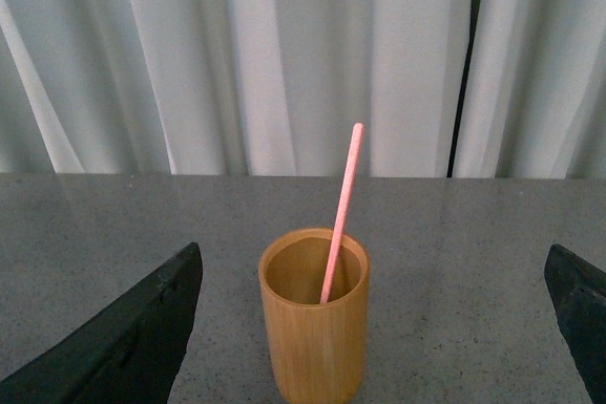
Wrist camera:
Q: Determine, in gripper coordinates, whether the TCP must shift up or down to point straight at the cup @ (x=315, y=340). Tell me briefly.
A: Shift down.
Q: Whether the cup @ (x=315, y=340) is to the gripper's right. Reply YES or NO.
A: NO
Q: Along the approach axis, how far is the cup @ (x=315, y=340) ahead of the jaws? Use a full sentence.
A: The forward distance from the fingertips along the gripper's pointing direction to the cup @ (x=315, y=340) is 11.1 centimetres.
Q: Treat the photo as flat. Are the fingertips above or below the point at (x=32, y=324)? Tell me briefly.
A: In the photo, the fingertips are above the point at (x=32, y=324).
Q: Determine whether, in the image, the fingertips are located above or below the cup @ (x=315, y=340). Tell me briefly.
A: In the image, the fingertips are above the cup @ (x=315, y=340).
